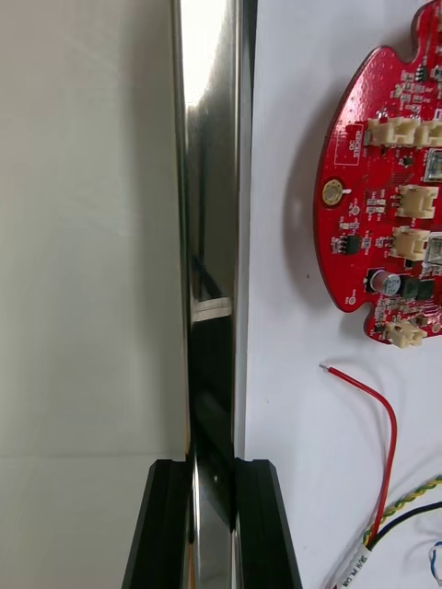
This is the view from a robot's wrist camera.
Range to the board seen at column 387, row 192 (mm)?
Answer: 120mm
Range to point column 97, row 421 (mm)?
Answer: 135mm
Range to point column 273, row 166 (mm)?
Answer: 116mm
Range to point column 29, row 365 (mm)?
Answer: 124mm
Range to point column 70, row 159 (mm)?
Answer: 106mm
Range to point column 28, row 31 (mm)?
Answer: 95mm
